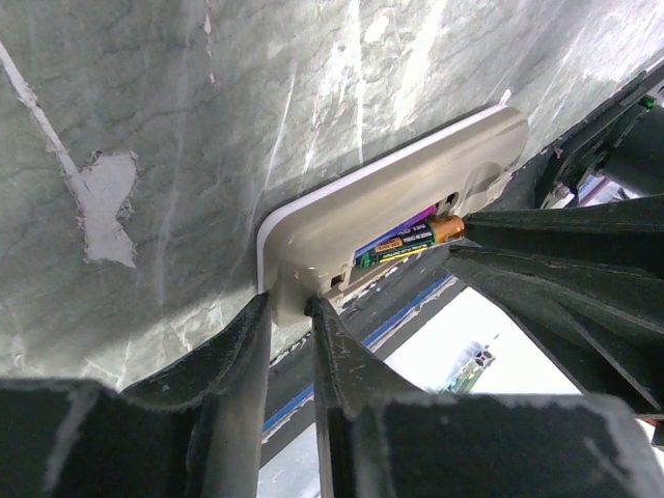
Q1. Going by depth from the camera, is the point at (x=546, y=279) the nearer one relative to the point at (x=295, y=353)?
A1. Yes

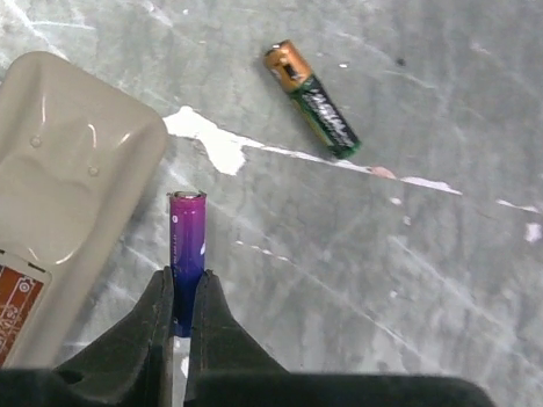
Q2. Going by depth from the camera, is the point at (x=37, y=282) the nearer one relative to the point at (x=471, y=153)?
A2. Yes

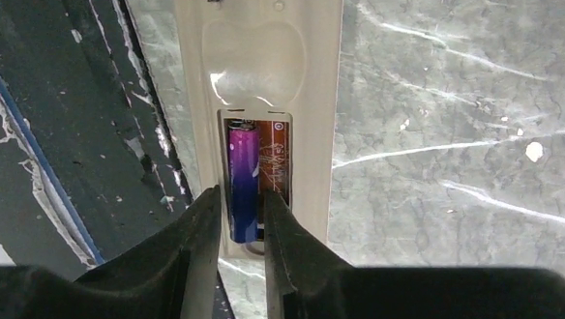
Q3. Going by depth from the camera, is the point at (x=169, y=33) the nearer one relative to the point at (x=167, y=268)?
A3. No

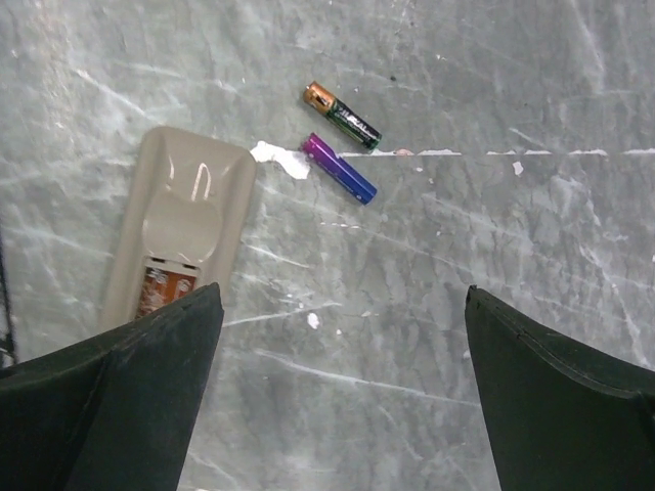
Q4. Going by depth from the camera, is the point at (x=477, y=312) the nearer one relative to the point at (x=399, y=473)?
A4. Yes

